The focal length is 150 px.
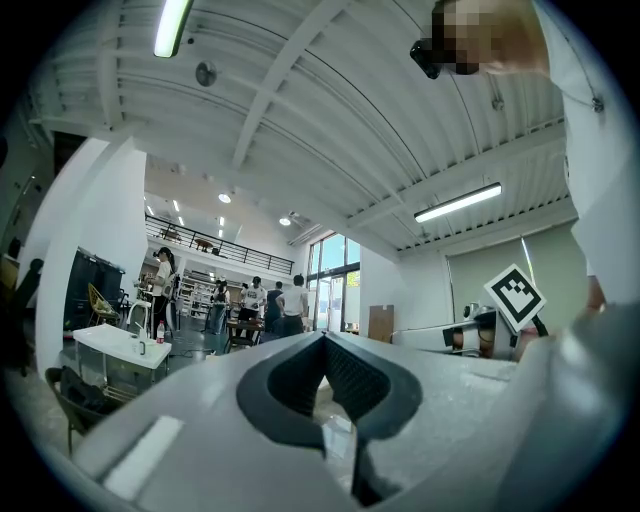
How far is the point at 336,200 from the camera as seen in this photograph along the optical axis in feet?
7.06

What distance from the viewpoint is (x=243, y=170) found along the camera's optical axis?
153.7cm

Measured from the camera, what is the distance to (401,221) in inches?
95.80

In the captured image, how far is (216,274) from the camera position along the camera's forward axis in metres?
6.02

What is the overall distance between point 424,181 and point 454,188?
1.757 ft

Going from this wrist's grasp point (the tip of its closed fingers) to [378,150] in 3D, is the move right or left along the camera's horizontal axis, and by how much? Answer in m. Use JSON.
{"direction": "right", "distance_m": 0.572}

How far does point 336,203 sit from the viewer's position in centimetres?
221.1

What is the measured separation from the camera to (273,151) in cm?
143.8

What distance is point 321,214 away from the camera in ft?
7.36

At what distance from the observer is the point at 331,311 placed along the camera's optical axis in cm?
535.7

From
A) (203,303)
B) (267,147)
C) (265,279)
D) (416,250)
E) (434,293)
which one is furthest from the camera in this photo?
(265,279)

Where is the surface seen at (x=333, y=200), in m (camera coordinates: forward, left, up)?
(2.156, -0.159, 0.849)

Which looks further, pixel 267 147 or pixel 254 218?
pixel 254 218

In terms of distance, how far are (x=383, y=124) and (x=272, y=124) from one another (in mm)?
1046

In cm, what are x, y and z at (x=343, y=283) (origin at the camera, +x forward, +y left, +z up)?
(522.1, -72.8, -91.3)

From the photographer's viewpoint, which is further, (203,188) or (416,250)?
(203,188)

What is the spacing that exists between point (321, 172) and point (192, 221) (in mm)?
7115

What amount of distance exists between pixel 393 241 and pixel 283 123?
2.96m

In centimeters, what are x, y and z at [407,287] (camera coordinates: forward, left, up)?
(324.6, -198.9, -70.5)

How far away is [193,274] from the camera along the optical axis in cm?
538.2

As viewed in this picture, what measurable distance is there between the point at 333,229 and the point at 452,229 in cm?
240.8

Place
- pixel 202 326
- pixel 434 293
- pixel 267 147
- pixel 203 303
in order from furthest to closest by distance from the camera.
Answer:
pixel 203 303 > pixel 202 326 > pixel 434 293 > pixel 267 147

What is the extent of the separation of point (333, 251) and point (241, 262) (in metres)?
4.14

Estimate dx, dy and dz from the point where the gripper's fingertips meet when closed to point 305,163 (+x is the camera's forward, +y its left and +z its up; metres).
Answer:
(1.479, 0.209, 1.153)

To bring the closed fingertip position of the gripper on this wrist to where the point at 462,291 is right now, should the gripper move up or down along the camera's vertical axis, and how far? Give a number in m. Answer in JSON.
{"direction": "down", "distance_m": 0.651}

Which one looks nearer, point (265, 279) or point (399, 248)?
point (399, 248)

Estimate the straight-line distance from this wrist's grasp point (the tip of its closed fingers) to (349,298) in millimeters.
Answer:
4988
